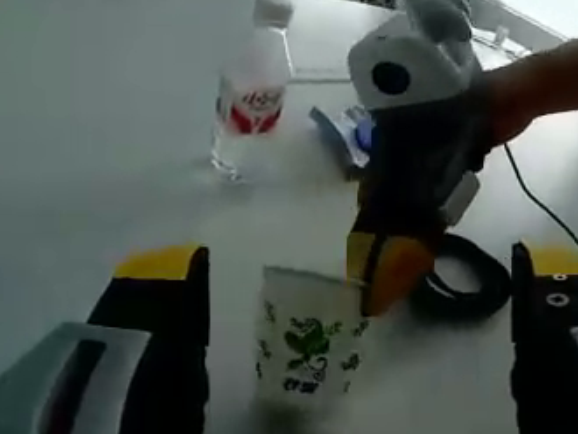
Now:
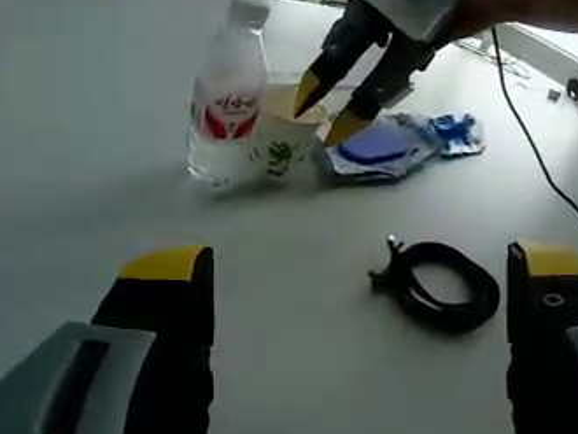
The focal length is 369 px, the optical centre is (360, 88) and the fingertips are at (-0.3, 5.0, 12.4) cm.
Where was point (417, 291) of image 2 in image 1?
[431, 279]
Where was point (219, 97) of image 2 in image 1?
[246, 93]
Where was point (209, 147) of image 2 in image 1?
[234, 142]
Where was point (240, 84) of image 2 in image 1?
[266, 81]
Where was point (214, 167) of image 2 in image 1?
[238, 160]
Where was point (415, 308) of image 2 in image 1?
[426, 299]
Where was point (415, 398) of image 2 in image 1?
[425, 385]
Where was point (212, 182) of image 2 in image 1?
[235, 175]
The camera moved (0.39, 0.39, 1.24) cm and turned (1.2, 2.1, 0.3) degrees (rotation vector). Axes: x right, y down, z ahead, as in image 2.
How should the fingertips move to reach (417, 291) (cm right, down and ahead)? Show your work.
Match in image 1: (431, 279)
Lens distortion: too large to triangulate
Depth ≈ 26.9 cm
Right of the camera ≈ 4.7 cm
Down from the camera ≈ 16.8 cm
From the fingertips = (right, down, depth) - fingertips = (4.7, 16.8, 26.9) - (-0.3, 5.0, 12.4) = (5.0, 11.8, 14.5) cm
If I closed now, would that point be between the fingertips? no
